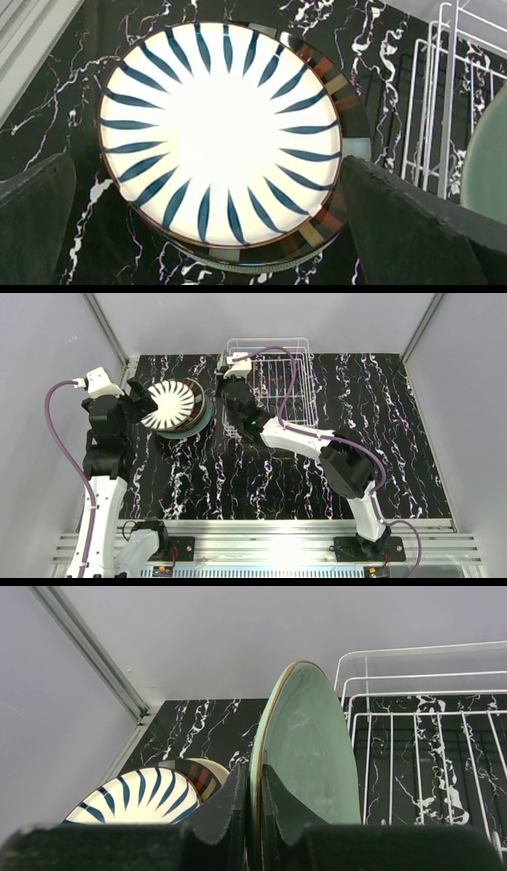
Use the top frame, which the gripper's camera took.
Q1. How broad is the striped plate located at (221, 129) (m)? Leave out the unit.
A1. 0.20

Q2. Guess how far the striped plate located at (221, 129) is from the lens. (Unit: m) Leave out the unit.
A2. 0.38

